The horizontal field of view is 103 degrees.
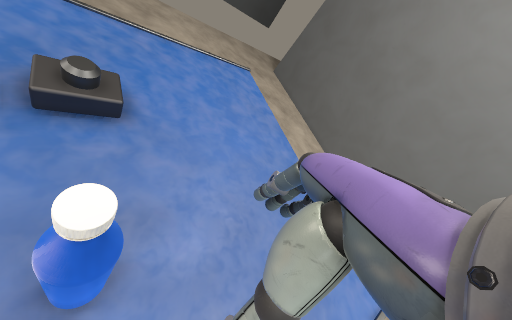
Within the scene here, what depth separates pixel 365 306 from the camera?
49.0 cm

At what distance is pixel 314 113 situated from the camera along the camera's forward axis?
2953 mm

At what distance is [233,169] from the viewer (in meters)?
0.502

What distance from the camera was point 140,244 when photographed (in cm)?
30.3

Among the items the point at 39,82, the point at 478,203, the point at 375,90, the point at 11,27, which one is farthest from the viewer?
the point at 375,90

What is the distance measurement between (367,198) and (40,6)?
734 mm

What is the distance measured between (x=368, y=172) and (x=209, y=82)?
67.0 cm

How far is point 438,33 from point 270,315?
2861 mm

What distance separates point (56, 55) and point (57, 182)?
0.289 metres

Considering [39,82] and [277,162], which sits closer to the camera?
[39,82]

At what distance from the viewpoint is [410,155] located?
211.6cm

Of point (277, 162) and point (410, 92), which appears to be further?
point (410, 92)

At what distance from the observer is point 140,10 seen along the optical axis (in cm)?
222.2

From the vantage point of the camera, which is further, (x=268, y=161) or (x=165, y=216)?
(x=268, y=161)

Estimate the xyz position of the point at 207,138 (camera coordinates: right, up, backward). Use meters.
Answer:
(-0.122, 0.054, -0.512)

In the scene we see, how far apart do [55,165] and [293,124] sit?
2654mm

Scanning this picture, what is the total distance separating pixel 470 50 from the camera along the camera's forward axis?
1.797 metres

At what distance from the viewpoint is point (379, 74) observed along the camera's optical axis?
2.329 metres

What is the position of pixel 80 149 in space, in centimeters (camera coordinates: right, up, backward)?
(-28.6, 1.7, -33.1)

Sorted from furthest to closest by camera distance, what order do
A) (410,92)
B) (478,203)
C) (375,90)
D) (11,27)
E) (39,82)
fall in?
(375,90), (410,92), (478,203), (11,27), (39,82)

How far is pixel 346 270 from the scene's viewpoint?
0.075m

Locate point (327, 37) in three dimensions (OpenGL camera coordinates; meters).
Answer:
(0.985, 1.688, -2.802)
